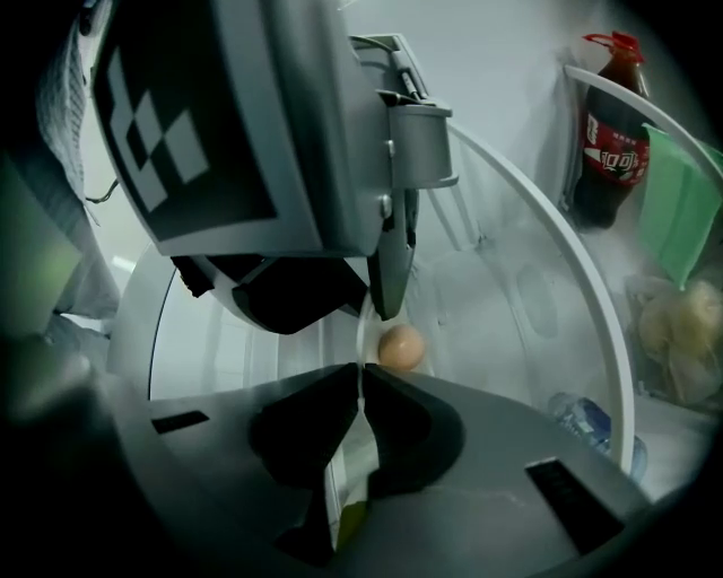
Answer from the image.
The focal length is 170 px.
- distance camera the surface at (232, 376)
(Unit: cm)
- It's 16.6 centimetres away.
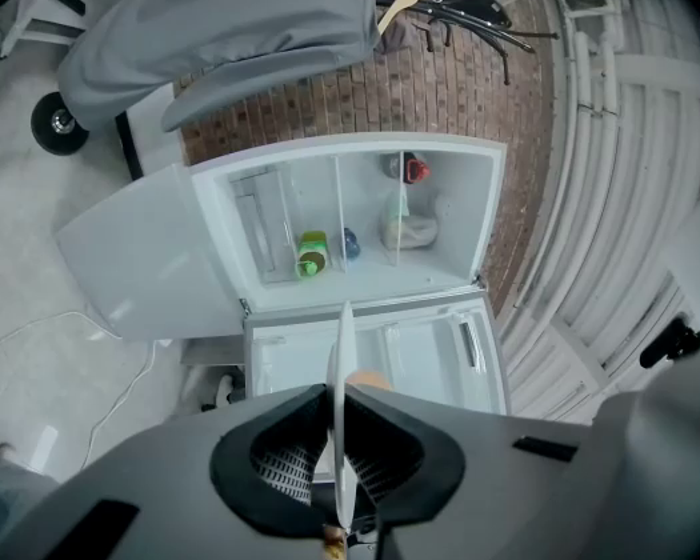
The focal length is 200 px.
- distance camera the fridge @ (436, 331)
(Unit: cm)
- It's 55.5 centimetres away.
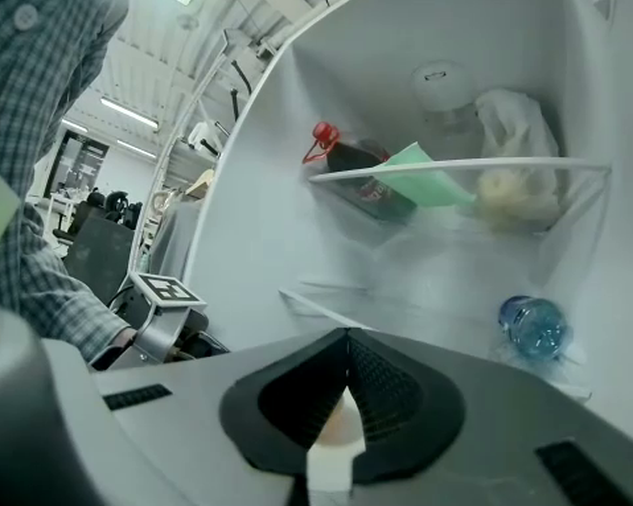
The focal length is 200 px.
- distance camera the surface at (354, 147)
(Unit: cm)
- It's 27.5 centimetres away.
